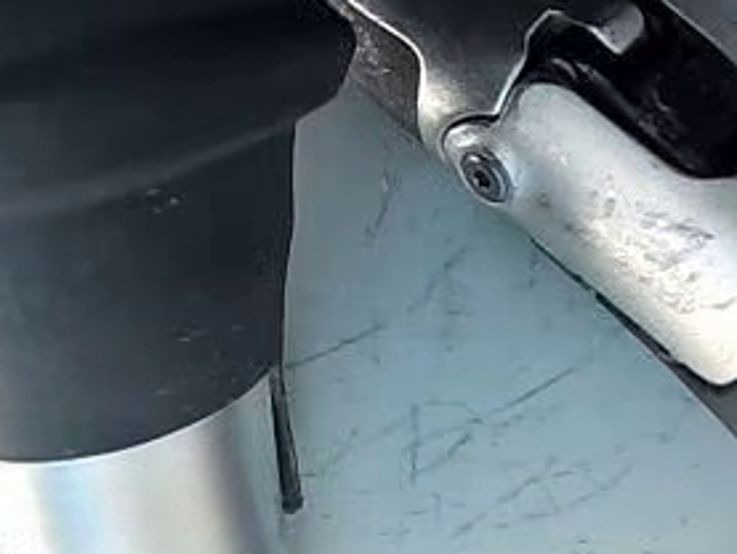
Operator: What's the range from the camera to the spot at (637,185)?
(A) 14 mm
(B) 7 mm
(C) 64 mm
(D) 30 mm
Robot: (C) 64 mm
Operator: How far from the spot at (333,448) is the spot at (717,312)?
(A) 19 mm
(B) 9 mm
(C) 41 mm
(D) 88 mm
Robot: (C) 41 mm
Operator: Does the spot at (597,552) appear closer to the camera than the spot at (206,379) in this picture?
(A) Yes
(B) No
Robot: (B) No
